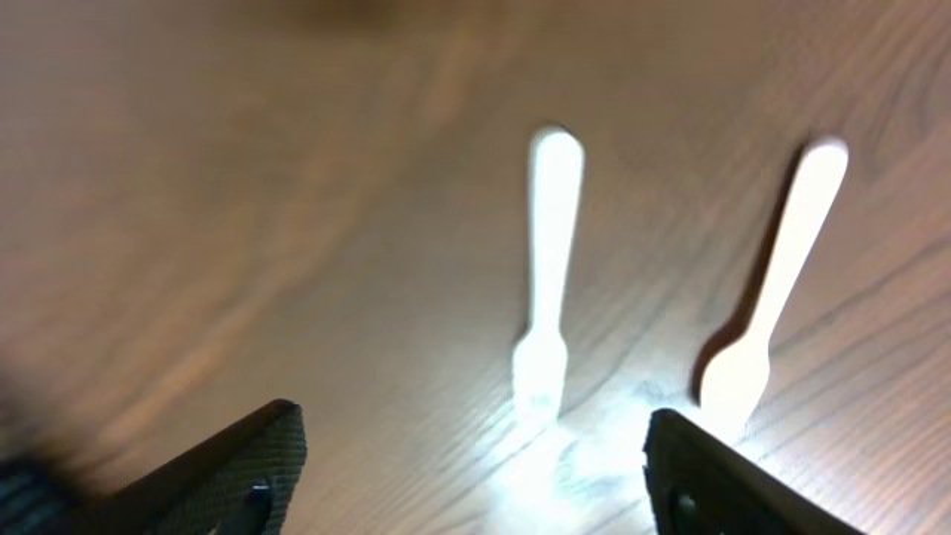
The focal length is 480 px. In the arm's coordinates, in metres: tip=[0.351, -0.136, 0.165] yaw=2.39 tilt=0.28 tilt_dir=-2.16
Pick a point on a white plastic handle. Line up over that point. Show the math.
White plastic handle: pixel (556, 162)
Spot straight below the gripper: (487, 281)
Gap right in the image ≈ 0.035 m
Gap up in the image ≈ 0.063 m
Image right, in the arm's axes = (cos(yaw), sin(yaw)) = (cos(2.39), sin(2.39)) = (-0.731, 0.683)
Image up, in the arm's axes = (-sin(yaw), cos(yaw)) = (-0.683, -0.731)
Move = gap right * image right + gap up * image up = 0.035 * (-0.731, 0.683) + 0.063 * (-0.683, -0.731) = (-0.069, -0.022) m
Target = tip + move = (0.351, -0.136) + (-0.069, -0.022) = (0.282, -0.158) m
Distance to move = sqrt((-0.069)^2 + (-0.022)^2) = 0.072 m
Lined up to begin with (within 0.02 m)? 0.072 >= 0.02, so no
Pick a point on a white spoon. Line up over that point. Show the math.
White spoon: pixel (737, 369)
Spot straight below the gripper: (487, 281)
Gap right in the image ≈ 0.138 m
Gap up in the image ≈ -0.047 m
Image right, in the arm's axes = (cos(yaw), sin(yaw)) = (cos(2.39), sin(2.39)) = (-0.731, 0.683)
Image up, in the arm's axes = (-sin(yaw), cos(yaw)) = (-0.683, -0.731)
Move = gap right * image right + gap up * image up = 0.138 * (-0.731, 0.683) + (-0.047) * (-0.683, -0.731) = (-0.069, 0.129) m
Target = tip + move = (0.351, -0.136) + (-0.069, 0.129) = (0.282, -0.007) m
Distance to move = sqrt((-0.069)^2 + 0.129^2) = 0.146 m
Lined up to begin with (within 0.02 m)? 0.146 >= 0.02, so no
